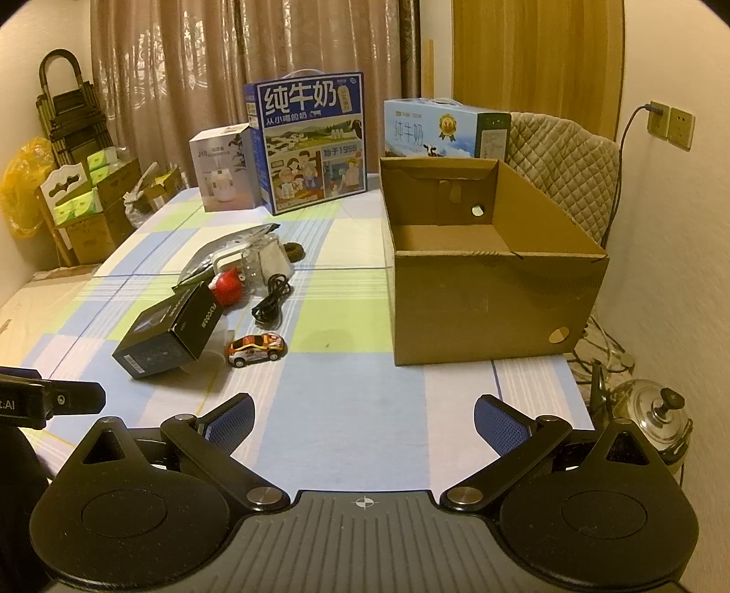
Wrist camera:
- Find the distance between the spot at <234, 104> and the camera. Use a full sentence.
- The picture puts the spot at <234, 104> at a depth of 140.8 cm.
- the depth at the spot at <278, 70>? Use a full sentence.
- In camera coordinates, the spot at <278, 70> has a depth of 133.5 cm.
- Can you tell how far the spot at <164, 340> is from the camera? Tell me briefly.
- The depth at the spot at <164, 340> is 28.8 cm.
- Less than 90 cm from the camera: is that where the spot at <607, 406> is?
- yes
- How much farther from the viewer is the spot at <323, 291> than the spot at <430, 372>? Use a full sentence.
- The camera's distance to the spot at <323, 291> is greater than its distance to the spot at <430, 372> by 12.3 cm.
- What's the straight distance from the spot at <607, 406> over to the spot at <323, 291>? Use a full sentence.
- The direct distance between the spot at <607, 406> and the spot at <323, 291> works out to 54.4 cm.
